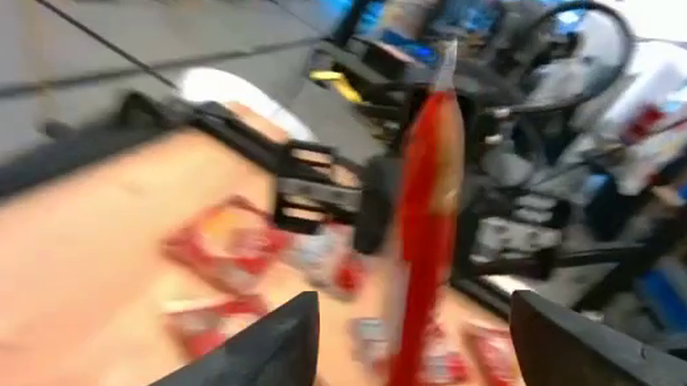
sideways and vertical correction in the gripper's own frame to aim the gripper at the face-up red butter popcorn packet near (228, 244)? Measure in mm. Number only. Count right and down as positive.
(-187, 125)
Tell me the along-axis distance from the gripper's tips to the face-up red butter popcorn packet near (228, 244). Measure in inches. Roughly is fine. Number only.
15
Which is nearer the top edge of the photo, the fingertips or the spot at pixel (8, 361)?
the fingertips
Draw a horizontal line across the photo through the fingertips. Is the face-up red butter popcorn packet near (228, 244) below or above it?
above
